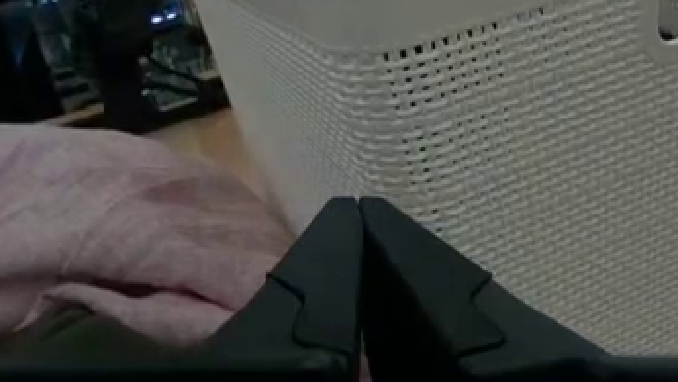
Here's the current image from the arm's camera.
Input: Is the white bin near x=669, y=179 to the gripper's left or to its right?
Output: right
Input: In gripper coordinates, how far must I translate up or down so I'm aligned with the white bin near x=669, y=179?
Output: down: 43mm
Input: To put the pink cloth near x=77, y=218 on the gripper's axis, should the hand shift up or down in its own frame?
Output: down
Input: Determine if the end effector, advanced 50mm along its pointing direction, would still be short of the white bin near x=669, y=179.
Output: yep
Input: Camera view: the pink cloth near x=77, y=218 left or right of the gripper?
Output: left
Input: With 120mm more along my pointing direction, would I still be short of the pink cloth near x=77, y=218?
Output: yep
